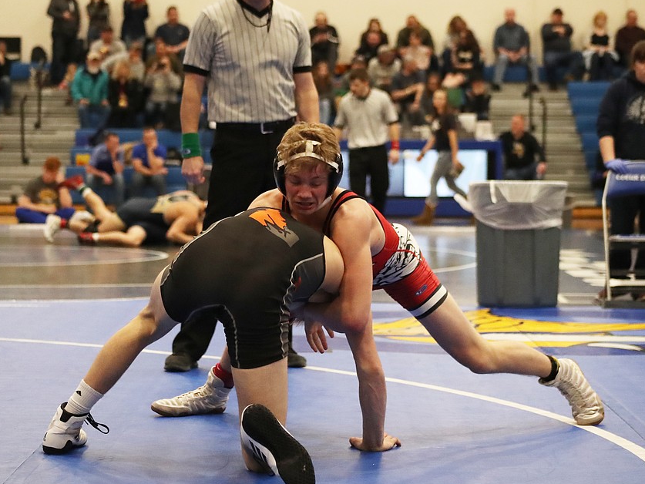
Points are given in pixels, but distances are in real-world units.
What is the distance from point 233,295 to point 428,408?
45.6 inches

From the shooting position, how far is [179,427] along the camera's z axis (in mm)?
3370

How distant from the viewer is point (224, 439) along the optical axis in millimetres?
3232

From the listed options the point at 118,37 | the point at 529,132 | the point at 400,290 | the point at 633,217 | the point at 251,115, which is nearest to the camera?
the point at 400,290

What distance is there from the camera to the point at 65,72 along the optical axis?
1797 cm

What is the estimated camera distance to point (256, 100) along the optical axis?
14.2 ft

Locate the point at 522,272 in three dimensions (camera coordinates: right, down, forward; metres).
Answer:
(1.21, 0.18, 6.18)

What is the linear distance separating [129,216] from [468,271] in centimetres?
381

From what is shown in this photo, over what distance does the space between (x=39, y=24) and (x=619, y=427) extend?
17.4 m

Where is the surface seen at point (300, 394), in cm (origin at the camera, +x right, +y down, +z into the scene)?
(-8, 58, 384)

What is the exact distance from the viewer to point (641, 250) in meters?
6.54

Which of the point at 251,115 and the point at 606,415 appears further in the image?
the point at 251,115

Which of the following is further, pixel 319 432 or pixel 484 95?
pixel 484 95

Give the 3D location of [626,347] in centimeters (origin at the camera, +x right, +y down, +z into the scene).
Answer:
(143, 50, 483)

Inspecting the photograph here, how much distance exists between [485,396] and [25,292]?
12.2 ft

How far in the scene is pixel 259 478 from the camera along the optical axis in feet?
9.21

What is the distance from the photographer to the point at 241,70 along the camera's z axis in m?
4.31

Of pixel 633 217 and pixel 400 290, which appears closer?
pixel 400 290

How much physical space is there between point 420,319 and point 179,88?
1340 cm

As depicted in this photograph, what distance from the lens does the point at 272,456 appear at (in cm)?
263

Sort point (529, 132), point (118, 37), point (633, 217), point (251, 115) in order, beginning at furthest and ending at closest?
point (118, 37)
point (529, 132)
point (633, 217)
point (251, 115)

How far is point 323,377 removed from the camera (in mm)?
4175

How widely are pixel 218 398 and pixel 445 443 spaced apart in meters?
0.84
